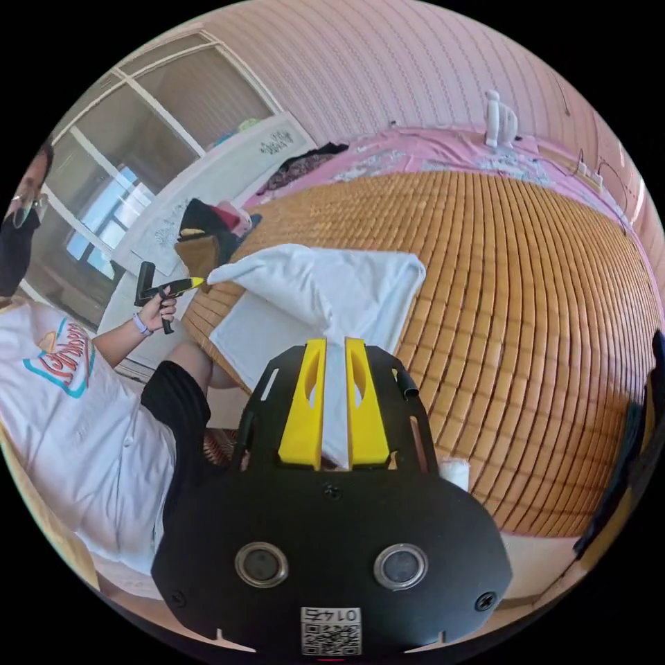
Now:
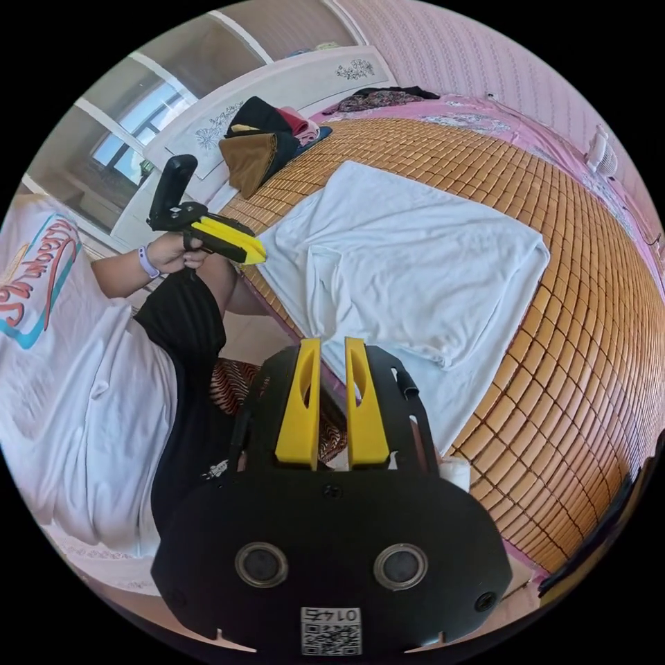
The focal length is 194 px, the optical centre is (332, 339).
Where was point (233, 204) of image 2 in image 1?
[197, 299]
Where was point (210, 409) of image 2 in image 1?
[204, 463]
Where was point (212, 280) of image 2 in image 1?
[192, 368]
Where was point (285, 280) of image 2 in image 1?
[240, 358]
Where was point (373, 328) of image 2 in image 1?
hidden
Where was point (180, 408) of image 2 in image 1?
[180, 461]
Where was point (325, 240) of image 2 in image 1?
[260, 322]
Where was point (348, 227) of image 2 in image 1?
[274, 308]
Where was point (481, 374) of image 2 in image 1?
hidden
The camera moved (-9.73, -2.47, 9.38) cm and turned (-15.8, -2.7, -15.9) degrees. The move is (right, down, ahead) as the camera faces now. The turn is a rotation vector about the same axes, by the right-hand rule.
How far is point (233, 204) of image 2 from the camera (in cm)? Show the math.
In image 1: (197, 299)
Lens distortion: too large to triangulate
Estimated depth ≈ 53.2 cm
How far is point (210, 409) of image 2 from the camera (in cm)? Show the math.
In image 1: (204, 463)
Lens distortion: too large to triangulate
Estimated depth ≈ 24.3 cm
